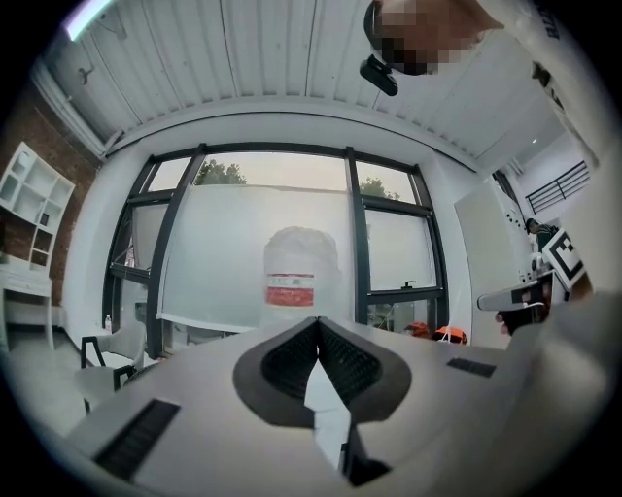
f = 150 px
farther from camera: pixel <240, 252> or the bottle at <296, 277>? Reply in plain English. Comparing how far pixel <240, 252> and the bottle at <296, 277> are from the camera, the farther is pixel <240, 252>.
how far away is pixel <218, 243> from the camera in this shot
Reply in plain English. Relative to the camera, pixel <218, 243> sits at a depth of 1.063 meters.
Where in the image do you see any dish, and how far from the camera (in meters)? I can't spot any dish.
